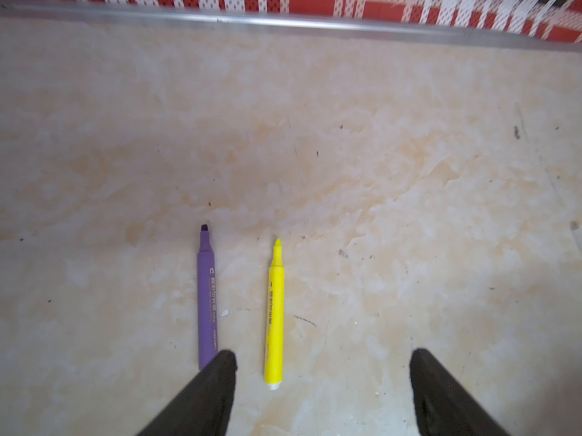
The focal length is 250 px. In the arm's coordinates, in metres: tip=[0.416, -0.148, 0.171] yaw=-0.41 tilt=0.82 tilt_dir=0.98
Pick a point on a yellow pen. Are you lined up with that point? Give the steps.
Yellow pen: at (276, 273)
Spot straight below the gripper: (291, 334)
Gap right in the image: about -0.017 m
Gap up in the image: about 0.052 m
Image right, in the arm's axes = (cos(yaw), sin(yaw)) = (cos(-0.41), sin(-0.41)) = (0.917, -0.399)
Image up, in the arm's axes = (-sin(yaw), cos(yaw)) = (0.399, 0.917)
Move = gap right * image right + gap up * image up = -0.017 * (0.917, -0.399) + 0.052 * (0.399, 0.917) = (0.005, 0.054) m
New position = tip + move = (0.416, -0.148) + (0.005, 0.054) = (0.421, -0.094) m
Length of the move = sqrt(0.005^2 + 0.054^2) = 0.054 m
Lined up (within 0.02 m)? 0.054 >= 0.02, so no
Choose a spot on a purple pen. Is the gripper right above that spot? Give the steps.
Purple pen: at (204, 258)
Spot straight below the gripper: (291, 334)
Gap right in the image: about -0.082 m
Gap up in the image: about 0.061 m
Image right, in the arm's axes = (cos(yaw), sin(yaw)) = (cos(-0.41), sin(-0.41)) = (0.917, -0.399)
Image up, in the arm's axes = (-sin(yaw), cos(yaw)) = (0.399, 0.917)
Move = gap right * image right + gap up * image up = -0.082 * (0.917, -0.399) + 0.061 * (0.399, 0.917) = (-0.051, 0.089) m
New position = tip + move = (0.416, -0.148) + (-0.051, 0.089) = (0.365, -0.059) m
Length of the move = sqrt((-0.051)^2 + 0.089^2) = 0.103 m
Lined up (within 0.02 m)? 0.103 >= 0.02, so no
